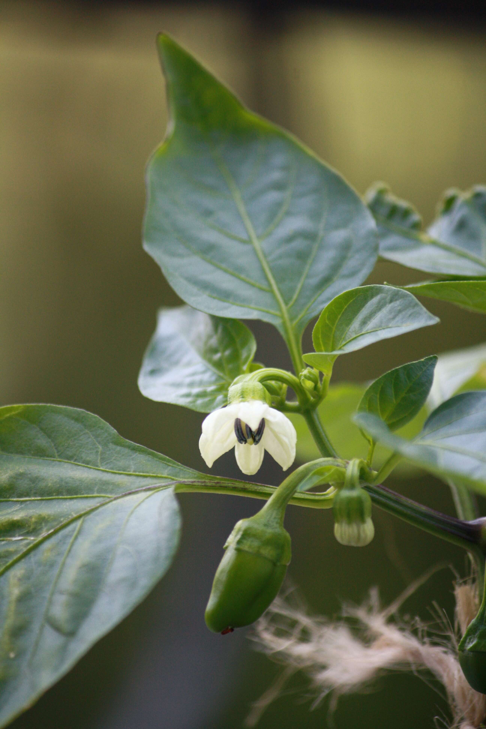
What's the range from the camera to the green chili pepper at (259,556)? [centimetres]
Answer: 13.8 cm
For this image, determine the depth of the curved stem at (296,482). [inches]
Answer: 5.6 in
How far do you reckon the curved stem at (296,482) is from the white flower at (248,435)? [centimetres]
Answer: 1.5 cm
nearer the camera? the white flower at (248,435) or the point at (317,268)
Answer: The white flower at (248,435)
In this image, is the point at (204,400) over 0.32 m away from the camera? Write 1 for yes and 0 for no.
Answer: 0
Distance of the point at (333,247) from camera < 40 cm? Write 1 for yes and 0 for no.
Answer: 1
